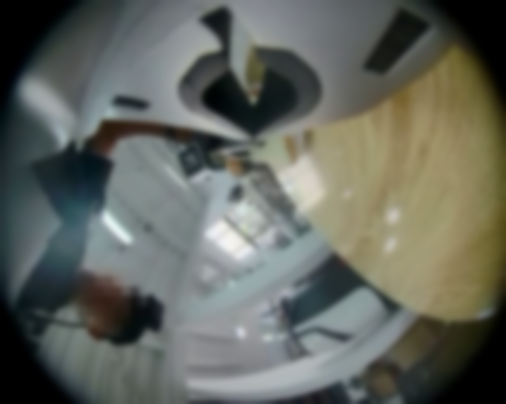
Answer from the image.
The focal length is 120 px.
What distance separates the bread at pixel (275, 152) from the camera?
Roughly 22.1 cm
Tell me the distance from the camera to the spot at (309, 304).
Roughly 79.4 cm
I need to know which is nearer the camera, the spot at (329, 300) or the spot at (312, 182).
The spot at (312, 182)
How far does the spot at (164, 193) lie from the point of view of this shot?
Roughly 300.5 cm
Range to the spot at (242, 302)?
Roughly 81.2 cm
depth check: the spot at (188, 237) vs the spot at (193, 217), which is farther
The spot at (193, 217)
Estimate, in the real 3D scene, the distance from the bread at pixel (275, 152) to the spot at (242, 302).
Roughly 110.6 cm
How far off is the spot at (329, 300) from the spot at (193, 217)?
Roughly 391.6 cm
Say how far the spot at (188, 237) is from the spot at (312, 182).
Roughly 326.3 cm
